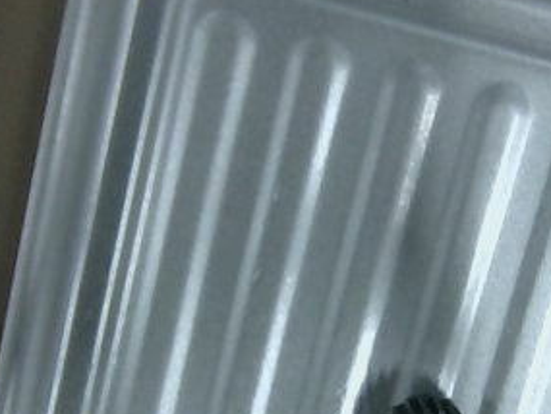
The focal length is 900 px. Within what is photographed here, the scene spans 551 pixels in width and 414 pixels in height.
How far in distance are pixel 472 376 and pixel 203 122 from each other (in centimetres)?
8.1

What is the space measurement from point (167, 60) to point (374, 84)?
4.4 centimetres

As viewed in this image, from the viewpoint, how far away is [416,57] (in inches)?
7.57

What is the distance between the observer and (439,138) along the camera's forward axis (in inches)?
7.62

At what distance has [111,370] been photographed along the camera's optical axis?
20.4 centimetres

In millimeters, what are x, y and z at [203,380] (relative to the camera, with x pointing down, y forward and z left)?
(39, 203, 16)

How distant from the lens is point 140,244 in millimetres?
201

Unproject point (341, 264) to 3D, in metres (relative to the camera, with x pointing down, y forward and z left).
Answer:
(0.013, 0.198, -0.014)

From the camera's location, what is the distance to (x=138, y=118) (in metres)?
0.198

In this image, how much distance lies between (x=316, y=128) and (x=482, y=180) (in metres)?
0.038

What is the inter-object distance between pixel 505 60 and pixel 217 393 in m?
0.097

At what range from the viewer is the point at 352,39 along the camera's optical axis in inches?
7.61

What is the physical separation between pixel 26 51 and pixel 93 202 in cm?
3.4

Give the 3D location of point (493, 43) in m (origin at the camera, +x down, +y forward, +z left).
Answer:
(-0.035, 0.191, -0.046)

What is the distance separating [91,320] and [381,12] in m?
0.091

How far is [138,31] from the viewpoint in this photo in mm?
196

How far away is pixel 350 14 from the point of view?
19.3 centimetres

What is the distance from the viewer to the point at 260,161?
197 millimetres
